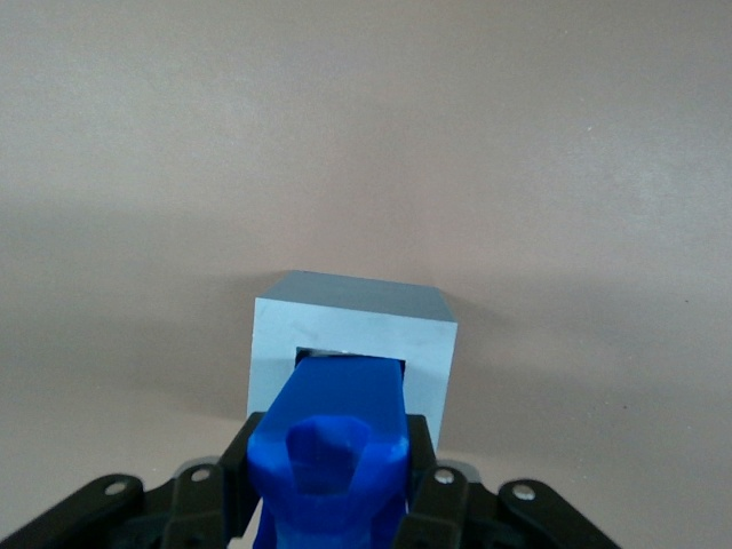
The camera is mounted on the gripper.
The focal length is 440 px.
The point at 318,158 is 0.0 centimetres above the table.
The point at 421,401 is 7.8 centimetres above the table.
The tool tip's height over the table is 12.4 centimetres.
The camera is 26.7 centimetres above the table.
